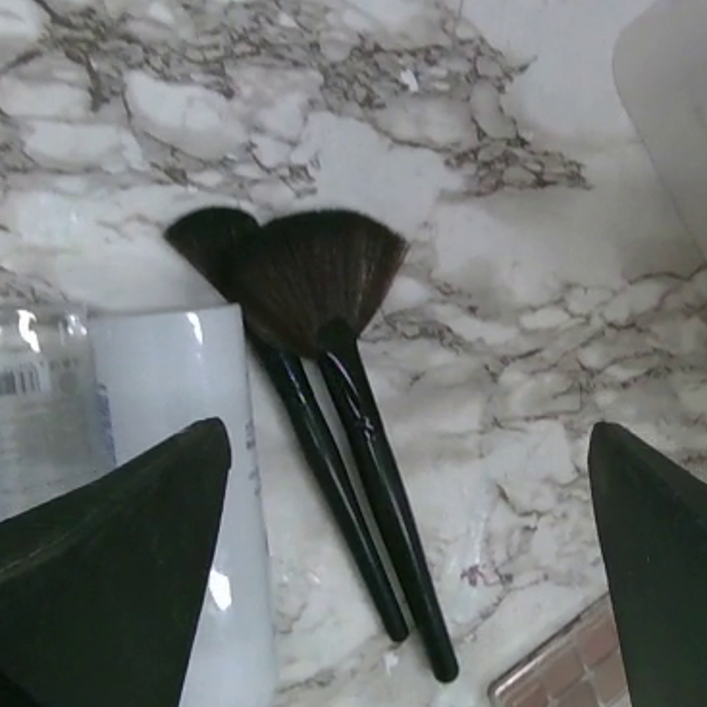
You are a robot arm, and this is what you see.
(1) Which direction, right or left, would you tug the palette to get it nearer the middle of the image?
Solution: Left.
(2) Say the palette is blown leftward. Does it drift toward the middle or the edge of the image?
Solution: The middle.
